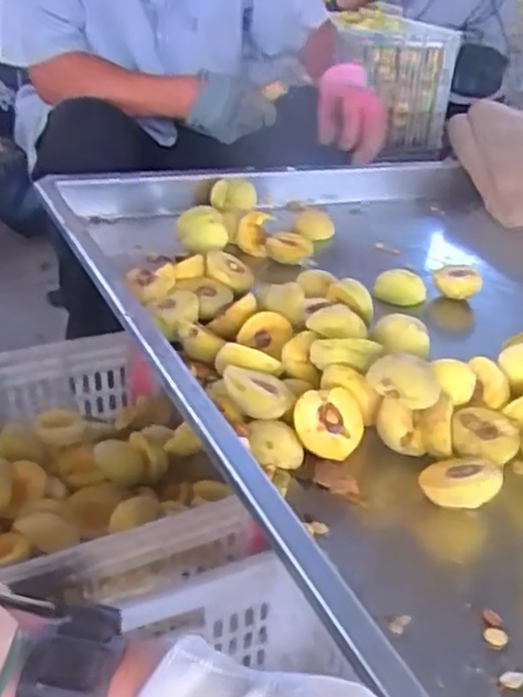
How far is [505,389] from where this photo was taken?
2.198ft

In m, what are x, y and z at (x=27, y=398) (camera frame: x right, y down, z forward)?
(-0.293, 0.066, 0.965)

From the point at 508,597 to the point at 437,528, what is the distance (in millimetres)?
83

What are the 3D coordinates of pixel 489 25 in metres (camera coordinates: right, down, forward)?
(0.660, -0.922, 2.191)

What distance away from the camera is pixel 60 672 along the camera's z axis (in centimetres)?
29.2

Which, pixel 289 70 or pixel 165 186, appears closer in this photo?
pixel 165 186

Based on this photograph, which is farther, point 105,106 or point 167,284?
point 105,106

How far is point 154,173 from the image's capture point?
1.014 meters

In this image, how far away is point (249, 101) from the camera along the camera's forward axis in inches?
43.16

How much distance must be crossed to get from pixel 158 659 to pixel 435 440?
36.9 cm

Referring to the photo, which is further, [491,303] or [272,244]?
[491,303]

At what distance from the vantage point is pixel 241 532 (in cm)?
75.2

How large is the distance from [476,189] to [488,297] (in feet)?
0.695

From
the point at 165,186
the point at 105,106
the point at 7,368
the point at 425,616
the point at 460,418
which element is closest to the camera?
the point at 425,616

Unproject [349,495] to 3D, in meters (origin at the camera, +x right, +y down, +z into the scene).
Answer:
(0.071, 0.118, 0.583)

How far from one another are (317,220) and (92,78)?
40.6 centimetres

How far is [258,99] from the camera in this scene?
111.1 cm

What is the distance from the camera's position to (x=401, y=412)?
60.9cm

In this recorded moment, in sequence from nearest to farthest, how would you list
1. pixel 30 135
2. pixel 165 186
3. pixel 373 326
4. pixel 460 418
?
pixel 460 418
pixel 373 326
pixel 165 186
pixel 30 135

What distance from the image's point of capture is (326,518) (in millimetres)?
565

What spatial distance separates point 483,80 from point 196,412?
2.155 metres

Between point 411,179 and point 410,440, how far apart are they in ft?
2.233

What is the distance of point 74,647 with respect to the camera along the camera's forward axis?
30.4 cm
